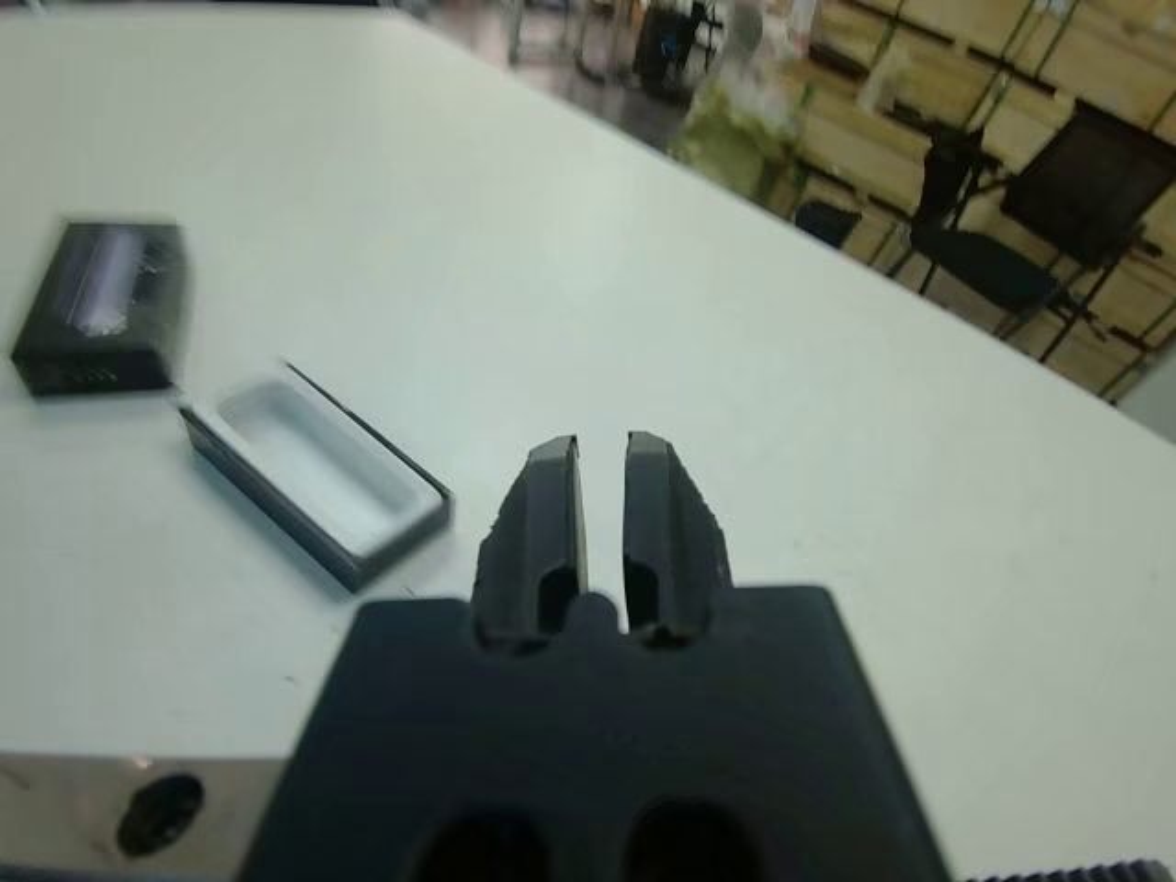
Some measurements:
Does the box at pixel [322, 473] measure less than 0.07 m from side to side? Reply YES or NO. YES.
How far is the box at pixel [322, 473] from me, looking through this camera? 235 mm.
